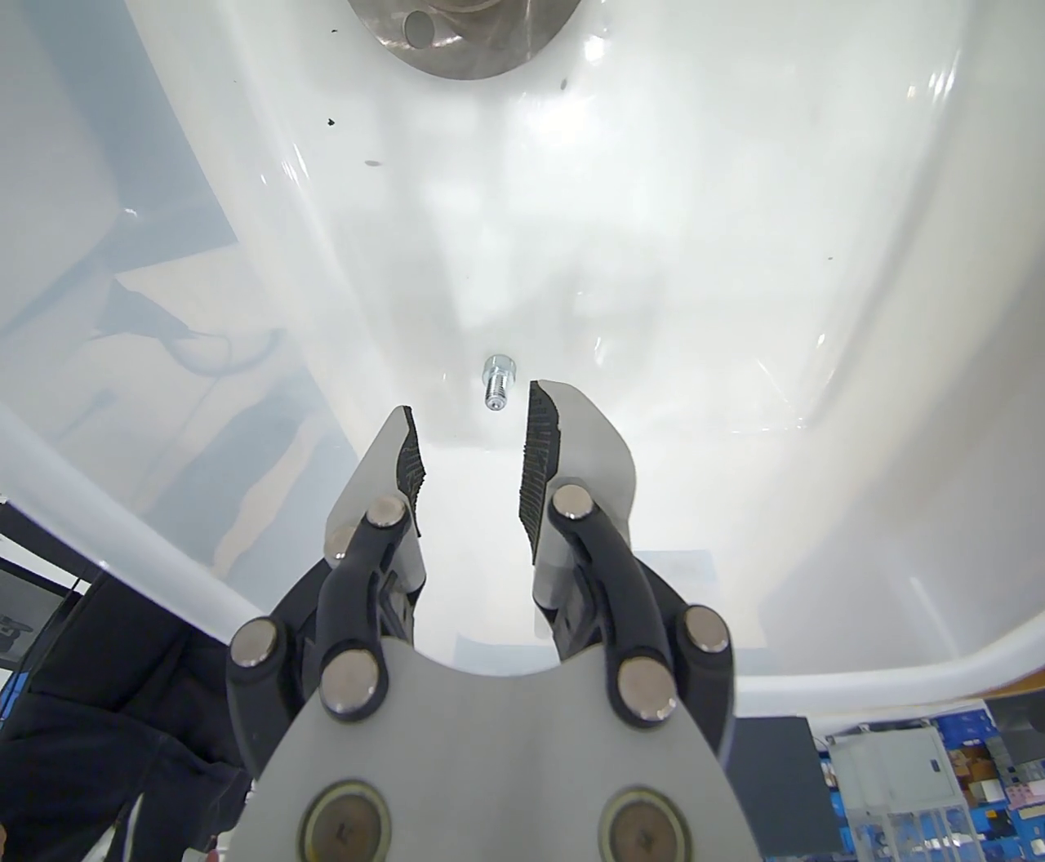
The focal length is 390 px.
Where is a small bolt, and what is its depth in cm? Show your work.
Position in the image: (498, 380)
Endpoints: (499, 354), (499, 411)
Apparent size = 411 − 354 = 57 px
Real size ≈ 2.2 cm
Distance from the camera = focal length × real size / apparent size = 390 × 2.2 / 57 = 15.1 cm
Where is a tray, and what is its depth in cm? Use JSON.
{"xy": [694, 245], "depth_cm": 11.4}
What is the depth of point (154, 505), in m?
0.073
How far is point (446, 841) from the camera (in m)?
0.044
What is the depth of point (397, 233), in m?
0.120
